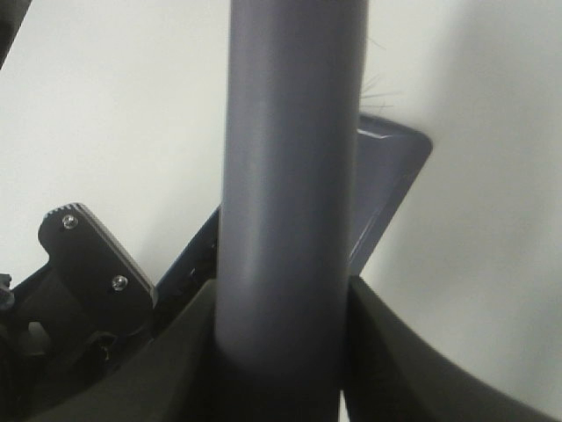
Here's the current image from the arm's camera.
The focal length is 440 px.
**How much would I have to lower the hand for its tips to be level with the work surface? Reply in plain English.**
I'd estimate 15.9 centimetres.

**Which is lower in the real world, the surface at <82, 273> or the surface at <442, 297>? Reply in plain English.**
It's the surface at <442, 297>.

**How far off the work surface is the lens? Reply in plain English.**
It's 27.1 centimetres up.

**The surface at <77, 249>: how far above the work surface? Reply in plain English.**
It's 12.0 centimetres up.

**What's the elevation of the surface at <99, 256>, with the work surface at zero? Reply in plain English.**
It's 11.3 centimetres up.

